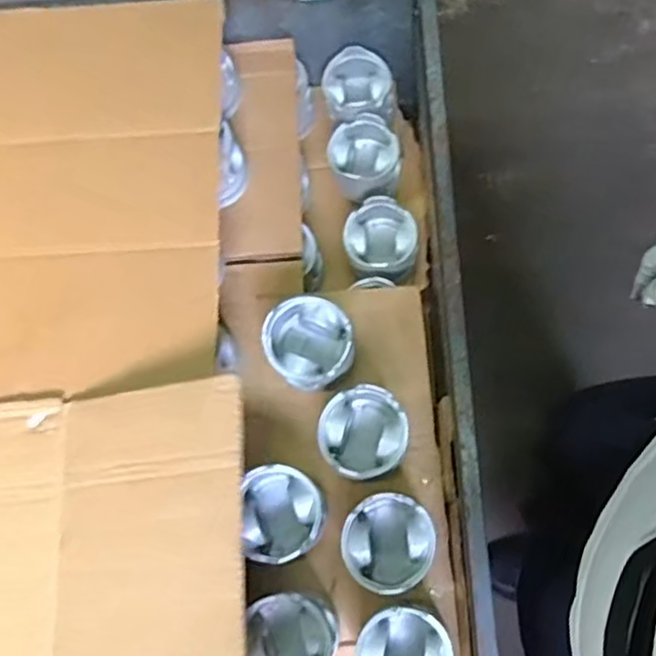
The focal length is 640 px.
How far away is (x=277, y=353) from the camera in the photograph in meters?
0.699

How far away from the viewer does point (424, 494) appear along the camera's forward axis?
0.709 meters

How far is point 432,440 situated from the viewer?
2.366ft

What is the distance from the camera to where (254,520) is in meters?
0.656

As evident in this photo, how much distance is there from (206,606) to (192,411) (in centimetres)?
17.0

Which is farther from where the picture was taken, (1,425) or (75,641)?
(1,425)

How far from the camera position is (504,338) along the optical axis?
1.337 metres

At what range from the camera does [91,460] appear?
646mm

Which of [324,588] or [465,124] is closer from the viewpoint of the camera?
[324,588]

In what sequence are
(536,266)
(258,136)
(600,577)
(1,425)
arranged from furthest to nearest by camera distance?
(536,266) > (258,136) > (1,425) > (600,577)

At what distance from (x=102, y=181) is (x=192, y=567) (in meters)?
0.421

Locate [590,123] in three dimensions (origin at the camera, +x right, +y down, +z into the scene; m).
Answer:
(0.605, -0.467, 1.431)

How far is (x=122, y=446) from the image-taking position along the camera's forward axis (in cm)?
63.8

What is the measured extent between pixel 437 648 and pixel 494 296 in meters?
0.889

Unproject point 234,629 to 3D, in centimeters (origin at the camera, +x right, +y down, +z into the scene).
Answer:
(-7.5, 25.2, 54.3)

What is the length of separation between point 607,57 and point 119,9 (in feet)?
3.718

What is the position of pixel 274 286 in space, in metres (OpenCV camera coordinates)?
(-0.062, -0.049, 0.807)

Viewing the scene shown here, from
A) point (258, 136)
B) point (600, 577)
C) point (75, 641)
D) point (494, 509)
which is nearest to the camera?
point (600, 577)

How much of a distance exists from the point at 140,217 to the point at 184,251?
60 mm

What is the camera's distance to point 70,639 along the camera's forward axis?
605mm

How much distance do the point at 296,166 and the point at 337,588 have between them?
0.531 metres

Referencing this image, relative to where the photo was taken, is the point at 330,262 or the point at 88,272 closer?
the point at 88,272

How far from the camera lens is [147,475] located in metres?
0.618
